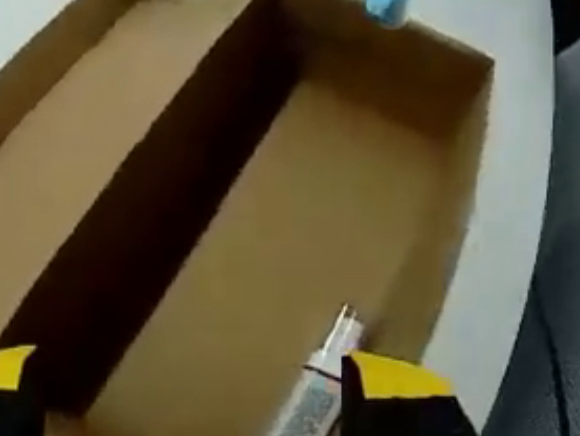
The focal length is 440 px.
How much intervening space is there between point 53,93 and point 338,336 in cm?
25.8

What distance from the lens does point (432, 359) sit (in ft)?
0.858

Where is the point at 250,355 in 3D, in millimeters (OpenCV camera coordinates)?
(-20, 80, 249)

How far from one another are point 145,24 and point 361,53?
159mm

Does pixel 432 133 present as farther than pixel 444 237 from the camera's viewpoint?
Yes

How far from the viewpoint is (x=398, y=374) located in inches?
4.07

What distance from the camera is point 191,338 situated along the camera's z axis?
248 mm

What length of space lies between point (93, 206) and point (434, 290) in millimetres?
159

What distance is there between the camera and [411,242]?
0.942 feet

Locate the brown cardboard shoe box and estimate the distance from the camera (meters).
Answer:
[384,214], 0.293 meters

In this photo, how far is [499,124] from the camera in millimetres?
339

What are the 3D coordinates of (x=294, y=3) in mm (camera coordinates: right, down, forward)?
(7, -139, 266)

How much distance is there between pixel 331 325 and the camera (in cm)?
25.9

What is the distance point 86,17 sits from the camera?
302 mm

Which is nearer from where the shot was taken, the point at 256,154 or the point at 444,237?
the point at 444,237

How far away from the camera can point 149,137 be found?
201mm

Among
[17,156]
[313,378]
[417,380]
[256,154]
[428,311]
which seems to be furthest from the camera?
[256,154]

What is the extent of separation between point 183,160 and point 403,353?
0.156m

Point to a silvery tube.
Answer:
(304, 420)
